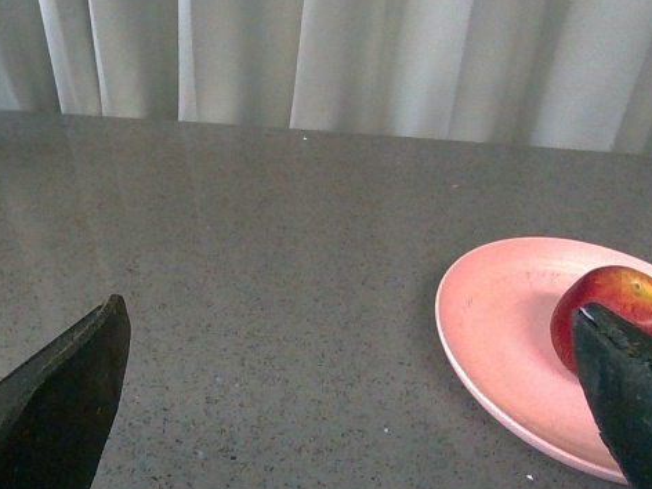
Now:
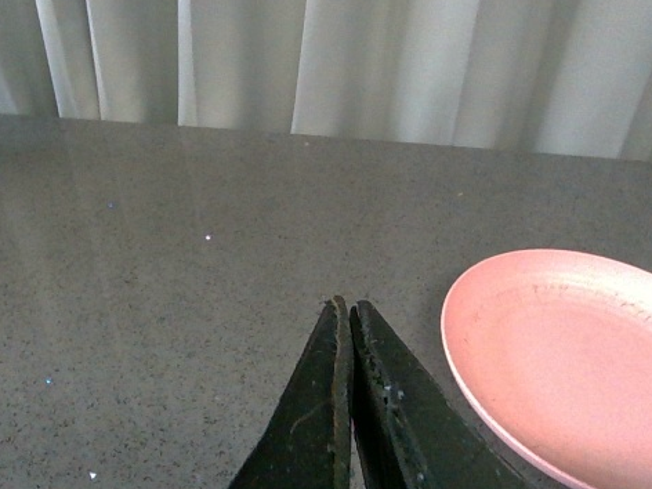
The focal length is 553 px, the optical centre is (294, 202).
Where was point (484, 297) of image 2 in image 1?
[477, 284]
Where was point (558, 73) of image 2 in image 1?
[551, 68]
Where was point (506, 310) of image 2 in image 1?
[499, 295]
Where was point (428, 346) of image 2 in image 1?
[423, 330]
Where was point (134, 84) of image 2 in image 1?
[135, 81]
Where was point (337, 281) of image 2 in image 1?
[335, 269]
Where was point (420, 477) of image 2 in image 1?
on the gripper
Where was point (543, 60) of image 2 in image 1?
[536, 55]
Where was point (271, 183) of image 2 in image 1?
[270, 176]
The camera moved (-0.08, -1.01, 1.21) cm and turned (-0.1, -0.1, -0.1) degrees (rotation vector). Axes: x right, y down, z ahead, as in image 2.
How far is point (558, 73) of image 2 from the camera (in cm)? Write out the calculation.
In image 1: (551, 68)
Lens distortion: small
With the camera's turn undone = (551, 68) rotated by (0.1, 0.1, 0.1) degrees = (553, 67)
Shift in y = 67 - 73 = -6 px, too small to triangulate
Estimated depth: about 66.7 cm
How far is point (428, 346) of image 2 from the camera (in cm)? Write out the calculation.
In image 1: (423, 330)
Lens distortion: small
With the camera's turn undone = (423, 330) rotated by (0.1, 0.1, 0.1) degrees = (424, 329)
Shift in y = 329 - 346 = -17 px
Pixels from centre = 329 - 202 = 127 px
Depth = (focal length * move down - pixels from centre * move ahead) / shift = (553 * (-1.01) - 127 * 1.21) / (-17) = (-558.53 - 153.67) / (-17) = -712.2 / (-17) = 41.9 cm
